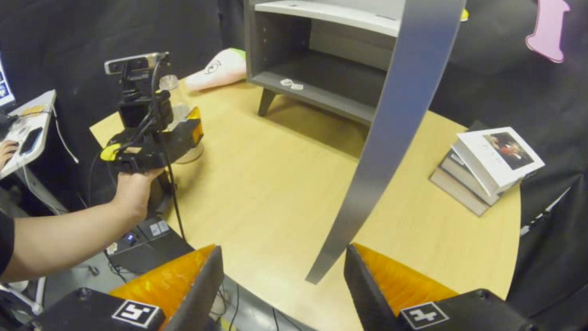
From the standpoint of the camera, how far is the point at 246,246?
0.41m

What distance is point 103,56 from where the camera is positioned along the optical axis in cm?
68.9

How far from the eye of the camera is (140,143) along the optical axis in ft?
1.02

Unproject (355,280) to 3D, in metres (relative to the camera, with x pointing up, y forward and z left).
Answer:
(-0.074, 0.127, -0.035)

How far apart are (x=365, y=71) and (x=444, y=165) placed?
1.177ft

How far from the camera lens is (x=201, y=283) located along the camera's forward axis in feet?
0.35

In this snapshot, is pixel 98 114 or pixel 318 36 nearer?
pixel 318 36

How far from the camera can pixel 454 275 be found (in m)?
0.36

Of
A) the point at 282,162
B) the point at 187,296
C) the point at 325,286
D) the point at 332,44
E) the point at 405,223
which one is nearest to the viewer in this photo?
the point at 187,296

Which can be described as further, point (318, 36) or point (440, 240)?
point (318, 36)

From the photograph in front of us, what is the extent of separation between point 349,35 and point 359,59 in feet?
0.30

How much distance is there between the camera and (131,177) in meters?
0.31

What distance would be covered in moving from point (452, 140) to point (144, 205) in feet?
2.50

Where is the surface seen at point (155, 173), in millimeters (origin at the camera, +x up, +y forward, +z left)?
(-16, 335, 202)

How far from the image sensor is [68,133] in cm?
81.0

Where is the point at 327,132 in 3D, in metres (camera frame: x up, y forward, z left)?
(0.096, 0.639, -0.086)

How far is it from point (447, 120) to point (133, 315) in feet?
2.85

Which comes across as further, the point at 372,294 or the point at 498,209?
the point at 498,209

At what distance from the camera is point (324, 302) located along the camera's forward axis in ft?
1.13

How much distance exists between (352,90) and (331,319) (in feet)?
1.74

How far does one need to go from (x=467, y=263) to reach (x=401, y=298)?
0.44 metres

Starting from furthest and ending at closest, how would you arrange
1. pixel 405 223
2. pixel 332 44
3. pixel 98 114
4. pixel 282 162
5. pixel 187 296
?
pixel 98 114
pixel 332 44
pixel 282 162
pixel 405 223
pixel 187 296

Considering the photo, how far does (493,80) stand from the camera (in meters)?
0.58
